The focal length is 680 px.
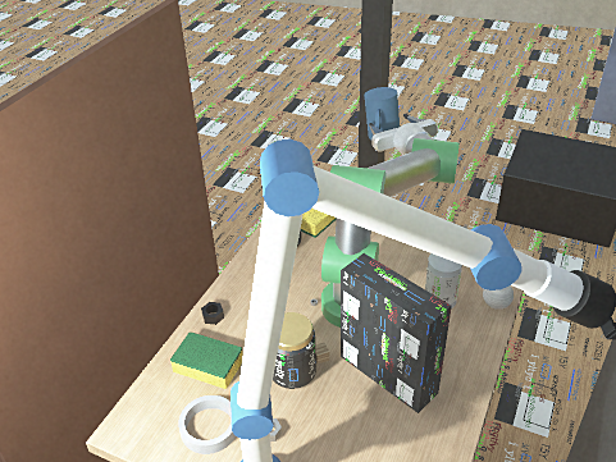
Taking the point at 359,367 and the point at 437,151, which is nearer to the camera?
the point at 359,367

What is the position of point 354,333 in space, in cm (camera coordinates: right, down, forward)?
(7.8, 17.3, 115.2)

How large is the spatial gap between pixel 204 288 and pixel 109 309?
422 millimetres

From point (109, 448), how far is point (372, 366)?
449 millimetres

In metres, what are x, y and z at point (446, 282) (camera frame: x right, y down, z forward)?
(0.256, 0.095, 1.255)

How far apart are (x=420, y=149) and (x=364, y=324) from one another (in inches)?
16.46

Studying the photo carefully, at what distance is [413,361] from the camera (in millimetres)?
1066

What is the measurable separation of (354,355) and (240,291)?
0.292 m

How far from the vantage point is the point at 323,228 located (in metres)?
1.489

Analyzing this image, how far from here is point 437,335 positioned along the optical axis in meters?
1.034

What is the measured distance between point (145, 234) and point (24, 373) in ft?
1.318

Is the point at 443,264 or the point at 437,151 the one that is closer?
the point at 443,264

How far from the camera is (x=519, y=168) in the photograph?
8.696 ft

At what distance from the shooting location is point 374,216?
0.712 meters

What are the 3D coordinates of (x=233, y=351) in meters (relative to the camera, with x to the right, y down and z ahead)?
(-0.131, 0.212, 1.196)

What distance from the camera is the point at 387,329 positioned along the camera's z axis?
1.074m

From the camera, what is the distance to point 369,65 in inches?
103.71

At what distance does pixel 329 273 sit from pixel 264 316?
438 millimetres

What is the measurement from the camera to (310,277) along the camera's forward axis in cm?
138.5

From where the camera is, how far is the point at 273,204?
665 millimetres
